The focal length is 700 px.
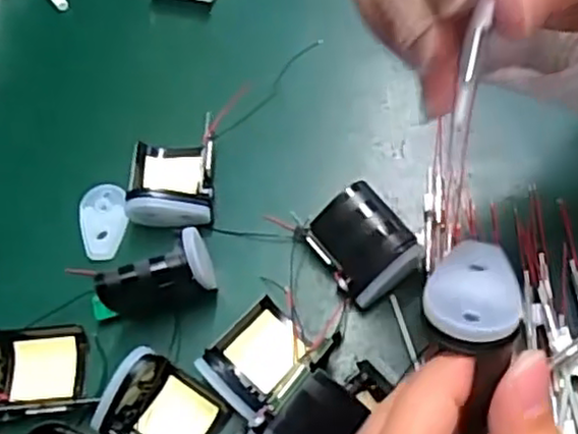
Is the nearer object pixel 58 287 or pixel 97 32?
pixel 58 287

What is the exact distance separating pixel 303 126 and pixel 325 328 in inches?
3.83

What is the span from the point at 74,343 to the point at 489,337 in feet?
0.665

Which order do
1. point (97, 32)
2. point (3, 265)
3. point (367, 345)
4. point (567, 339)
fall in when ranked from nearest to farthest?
1. point (567, 339)
2. point (367, 345)
3. point (3, 265)
4. point (97, 32)

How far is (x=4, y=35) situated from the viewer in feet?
1.238

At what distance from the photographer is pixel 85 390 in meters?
0.293

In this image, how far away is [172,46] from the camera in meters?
0.378

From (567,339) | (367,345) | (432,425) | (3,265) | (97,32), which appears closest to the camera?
(432,425)

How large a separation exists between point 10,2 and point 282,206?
0.187 metres

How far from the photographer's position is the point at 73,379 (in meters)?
0.294

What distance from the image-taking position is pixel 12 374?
296 millimetres

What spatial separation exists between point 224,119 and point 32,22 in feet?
0.416

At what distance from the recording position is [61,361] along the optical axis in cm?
29.7

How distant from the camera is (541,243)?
0.952ft

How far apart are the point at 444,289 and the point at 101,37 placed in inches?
11.02

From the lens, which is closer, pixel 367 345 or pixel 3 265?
pixel 367 345

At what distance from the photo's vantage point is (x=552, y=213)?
0.959ft

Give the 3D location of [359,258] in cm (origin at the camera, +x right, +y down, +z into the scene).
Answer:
(3.0, 1.7, 28.4)

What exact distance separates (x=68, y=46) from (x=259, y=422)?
22.9 cm

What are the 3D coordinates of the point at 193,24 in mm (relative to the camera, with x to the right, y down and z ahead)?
(-49, -100, 377)

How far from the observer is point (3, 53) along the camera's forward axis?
1.224 feet

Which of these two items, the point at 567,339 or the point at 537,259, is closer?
the point at 567,339

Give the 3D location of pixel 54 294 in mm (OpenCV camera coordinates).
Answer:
(-100, 34, 313)
